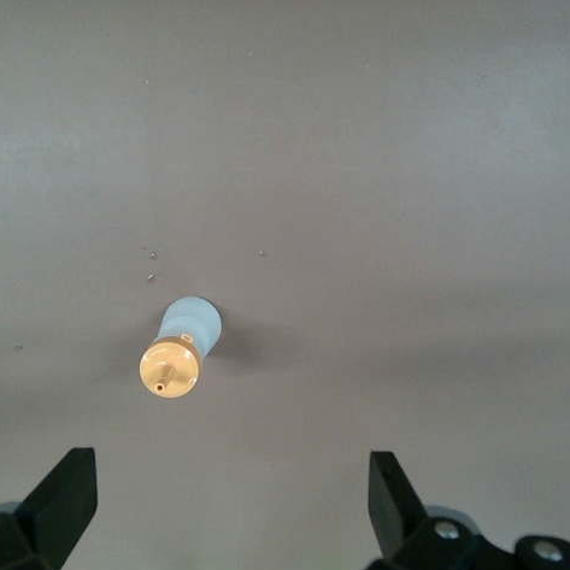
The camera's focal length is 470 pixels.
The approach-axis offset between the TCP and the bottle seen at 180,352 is 23 centimetres.
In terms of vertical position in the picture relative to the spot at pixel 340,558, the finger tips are further up.
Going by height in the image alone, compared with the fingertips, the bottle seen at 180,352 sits higher.
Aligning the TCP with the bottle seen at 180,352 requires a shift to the left.
